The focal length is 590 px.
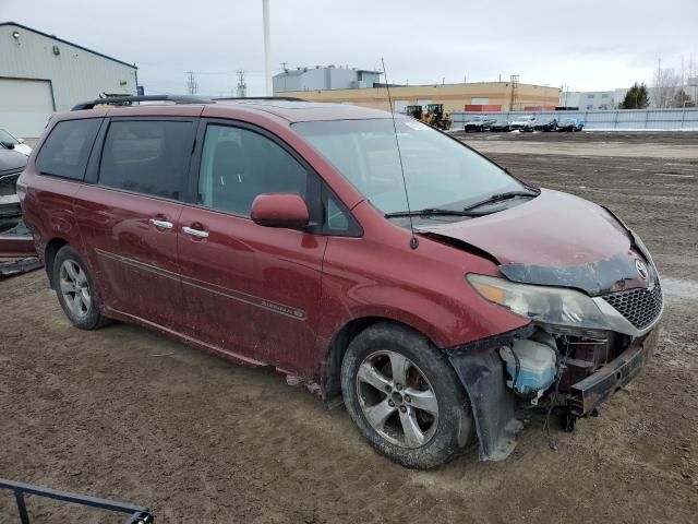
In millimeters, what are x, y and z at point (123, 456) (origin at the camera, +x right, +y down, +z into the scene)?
(-1237, 1069, 3232)

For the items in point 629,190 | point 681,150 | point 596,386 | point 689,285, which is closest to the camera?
point 596,386

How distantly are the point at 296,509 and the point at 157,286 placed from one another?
78.2 inches

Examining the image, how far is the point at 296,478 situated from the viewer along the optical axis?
3.02 meters

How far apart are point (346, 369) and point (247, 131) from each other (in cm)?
159

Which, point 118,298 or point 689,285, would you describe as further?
point 689,285

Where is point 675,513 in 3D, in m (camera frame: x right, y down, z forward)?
(1.50, 1.15, 2.70)

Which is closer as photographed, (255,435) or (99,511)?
(99,511)

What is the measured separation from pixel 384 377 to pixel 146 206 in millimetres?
2096

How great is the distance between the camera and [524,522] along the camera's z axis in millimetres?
2668

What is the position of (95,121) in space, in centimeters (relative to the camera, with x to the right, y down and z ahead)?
(-205, -113, 475)

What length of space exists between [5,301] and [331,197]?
4.54 m

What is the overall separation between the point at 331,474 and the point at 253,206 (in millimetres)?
1468

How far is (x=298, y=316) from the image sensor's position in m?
3.31

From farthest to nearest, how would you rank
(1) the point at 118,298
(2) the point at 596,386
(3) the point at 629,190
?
(3) the point at 629,190
(1) the point at 118,298
(2) the point at 596,386

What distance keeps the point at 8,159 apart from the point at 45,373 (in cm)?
484

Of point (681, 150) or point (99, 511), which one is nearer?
point (99, 511)

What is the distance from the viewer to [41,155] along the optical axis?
521 centimetres

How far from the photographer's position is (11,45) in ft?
110

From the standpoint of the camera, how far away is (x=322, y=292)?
3168 millimetres

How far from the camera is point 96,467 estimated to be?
314cm

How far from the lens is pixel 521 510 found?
9.02 feet

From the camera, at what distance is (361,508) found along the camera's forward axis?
279 cm
